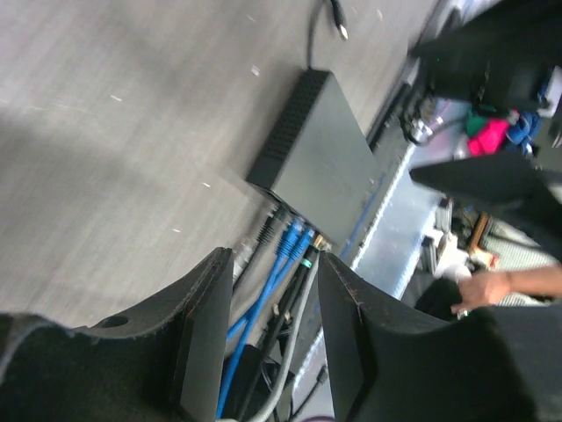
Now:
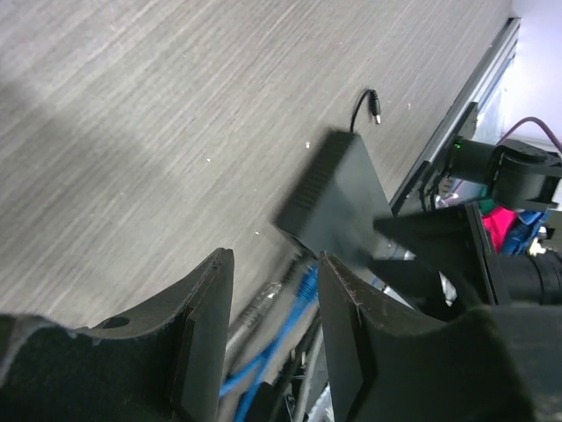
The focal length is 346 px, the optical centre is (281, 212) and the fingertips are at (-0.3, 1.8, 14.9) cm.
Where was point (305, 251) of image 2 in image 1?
[280, 206]
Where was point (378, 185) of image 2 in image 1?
[354, 125]
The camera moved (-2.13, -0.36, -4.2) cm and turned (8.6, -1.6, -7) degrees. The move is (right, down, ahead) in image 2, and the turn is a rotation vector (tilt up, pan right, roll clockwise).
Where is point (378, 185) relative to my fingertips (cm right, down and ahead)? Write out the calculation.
Same point in image 1: (354, 125)
Lens distortion: small
Corrected for the turn = (354, 125) rotated by (-8.6, 1.6, 7) degrees = (369, 188)
Disparity in x = 369 − 378 = -9 px, too small to triangulate
Depth by eye ≈ 34.1 cm
Right of the camera ≈ 9.5 cm
Down from the camera ≈ -2.8 cm
Offset = (right, down, depth) − fingertips = (9.5, -2.8, 34.1) − (-0.3, 1.8, 14.9) = (9.8, -4.6, 19.2) cm
If I closed now, would that point be between the fingertips? no
